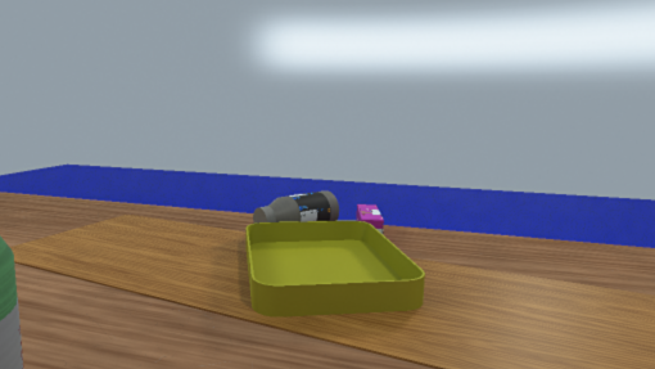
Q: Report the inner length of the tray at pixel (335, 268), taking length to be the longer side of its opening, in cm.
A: 18.4 cm.
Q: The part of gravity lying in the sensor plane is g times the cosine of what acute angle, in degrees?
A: 10°.
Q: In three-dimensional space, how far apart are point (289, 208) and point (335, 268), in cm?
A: 12.1 cm.
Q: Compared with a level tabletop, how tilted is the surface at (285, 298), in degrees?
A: 90°.
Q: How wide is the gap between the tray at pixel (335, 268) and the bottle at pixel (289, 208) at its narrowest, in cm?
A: 0.5 cm.
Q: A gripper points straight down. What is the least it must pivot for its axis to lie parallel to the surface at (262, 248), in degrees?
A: 89°.
